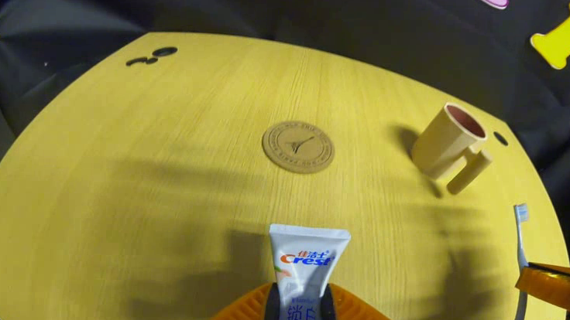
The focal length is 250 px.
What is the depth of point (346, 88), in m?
0.437
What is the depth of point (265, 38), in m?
0.495
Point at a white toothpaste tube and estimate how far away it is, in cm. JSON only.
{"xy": [304, 267], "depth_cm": 12.3}
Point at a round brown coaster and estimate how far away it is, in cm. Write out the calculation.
Pixel: (298, 146)
Opposite edges: (263, 147), (333, 147)
Span in pixels = 333 - 263 = 70 px
Actual span ≈ 9.0 cm
Depth = focal length × actual span / span in pixels = 250 × 9.0 / 70 = 32.1 cm
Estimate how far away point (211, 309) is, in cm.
16.5
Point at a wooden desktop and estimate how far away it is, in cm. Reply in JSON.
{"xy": [134, 190], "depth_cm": 20.8}
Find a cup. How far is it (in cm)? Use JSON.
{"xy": [451, 144], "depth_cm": 27.7}
